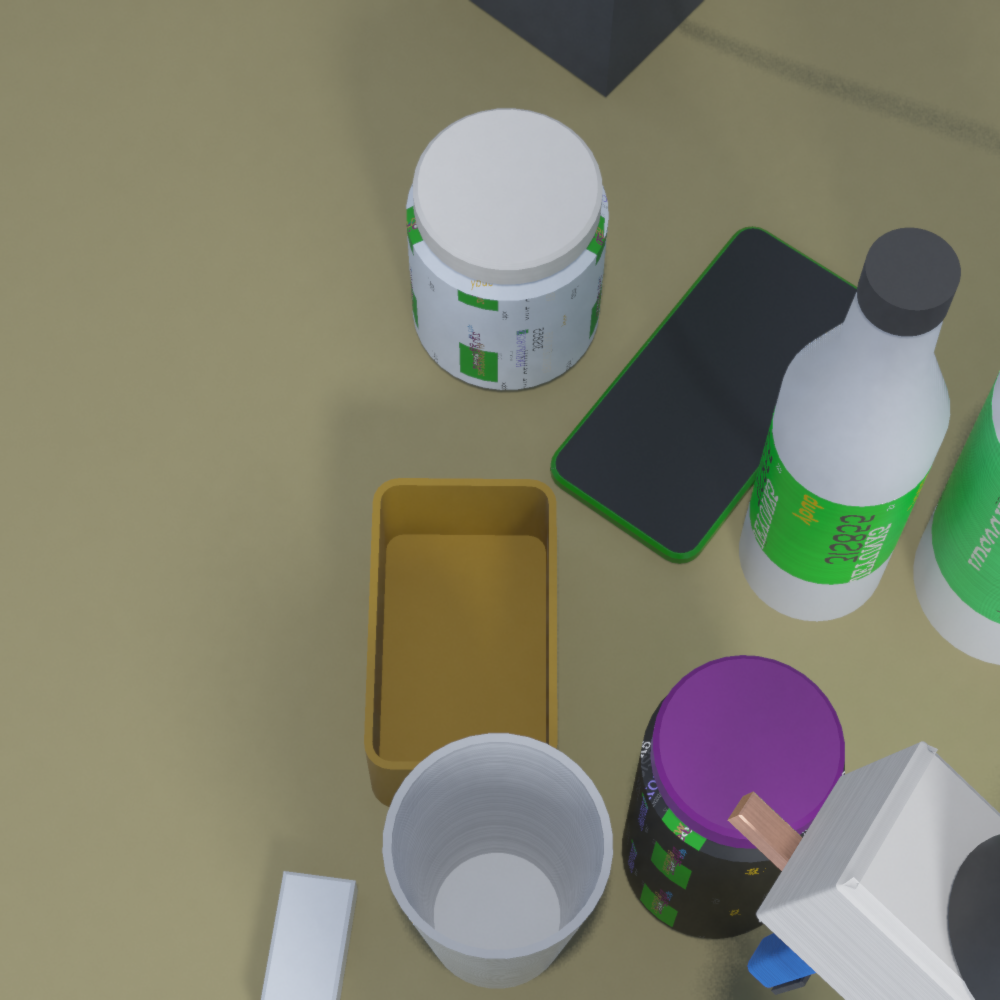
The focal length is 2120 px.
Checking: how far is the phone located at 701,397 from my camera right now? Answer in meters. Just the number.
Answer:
0.895
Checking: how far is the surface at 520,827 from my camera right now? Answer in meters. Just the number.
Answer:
0.792
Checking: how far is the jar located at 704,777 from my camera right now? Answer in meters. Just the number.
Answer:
0.690
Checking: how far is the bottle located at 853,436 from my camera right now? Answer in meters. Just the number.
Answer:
0.724
